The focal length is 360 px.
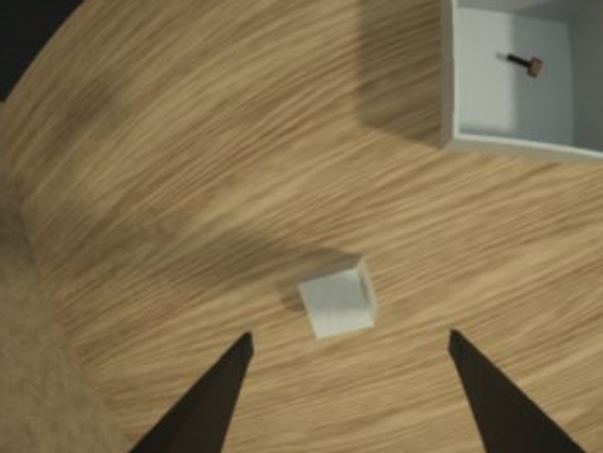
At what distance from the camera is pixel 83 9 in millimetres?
313

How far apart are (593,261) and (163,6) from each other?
435 mm

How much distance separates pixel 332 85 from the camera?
0.247 meters

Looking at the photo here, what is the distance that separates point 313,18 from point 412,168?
140 mm

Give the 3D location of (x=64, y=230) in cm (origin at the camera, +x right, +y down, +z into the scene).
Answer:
(-27.6, 0.0, 35.2)

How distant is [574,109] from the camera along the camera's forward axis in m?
0.191

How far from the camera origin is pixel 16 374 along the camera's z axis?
0.951 ft

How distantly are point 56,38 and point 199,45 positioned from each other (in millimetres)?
242

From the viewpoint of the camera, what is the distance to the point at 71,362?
0.367 m

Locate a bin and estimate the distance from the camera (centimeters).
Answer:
[524, 30], 19.6 centimeters

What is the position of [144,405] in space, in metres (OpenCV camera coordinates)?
(-0.190, 0.203, 0.352)

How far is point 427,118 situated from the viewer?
231 mm

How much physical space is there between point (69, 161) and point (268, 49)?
0.252 metres

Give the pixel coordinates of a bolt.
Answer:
[526, 64]

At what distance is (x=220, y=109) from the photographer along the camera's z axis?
275 millimetres

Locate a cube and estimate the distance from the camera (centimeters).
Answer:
[339,298], 22.3 centimeters

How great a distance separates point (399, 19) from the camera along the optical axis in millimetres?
226
